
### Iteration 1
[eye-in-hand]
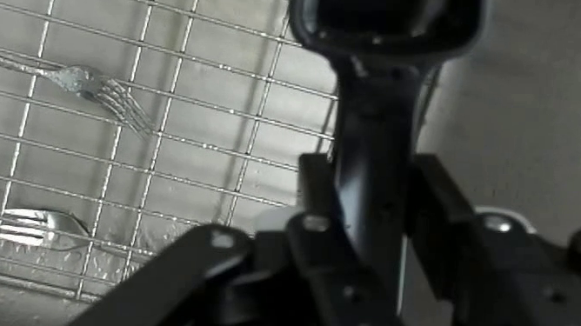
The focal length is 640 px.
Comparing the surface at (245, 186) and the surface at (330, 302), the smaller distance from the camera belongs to the surface at (330, 302).

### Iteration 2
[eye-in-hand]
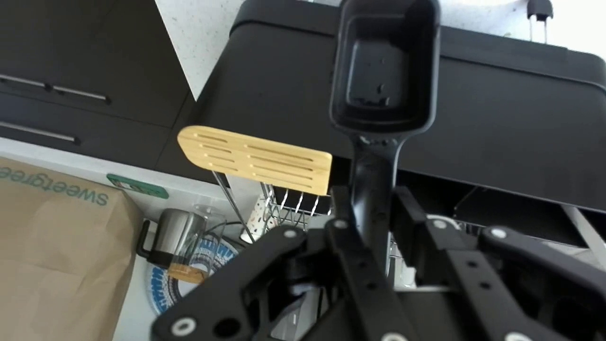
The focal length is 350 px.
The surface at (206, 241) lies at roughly 111.7cm from the camera.
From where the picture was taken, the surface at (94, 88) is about 109.0cm away.
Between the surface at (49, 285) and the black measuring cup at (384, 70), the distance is 106.3cm.
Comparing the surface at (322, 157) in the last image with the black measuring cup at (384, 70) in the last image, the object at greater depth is the surface at (322, 157) in the last image.
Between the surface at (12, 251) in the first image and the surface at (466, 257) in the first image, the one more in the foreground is the surface at (466, 257) in the first image.
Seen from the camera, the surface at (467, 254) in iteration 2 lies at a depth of 10.2cm.
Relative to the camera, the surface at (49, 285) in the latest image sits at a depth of 88.6cm.
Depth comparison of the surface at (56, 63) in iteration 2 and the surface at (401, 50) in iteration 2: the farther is the surface at (56, 63) in iteration 2.
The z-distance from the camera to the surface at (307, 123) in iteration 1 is 44.0cm.
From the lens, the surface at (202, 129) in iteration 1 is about 43.1cm away.
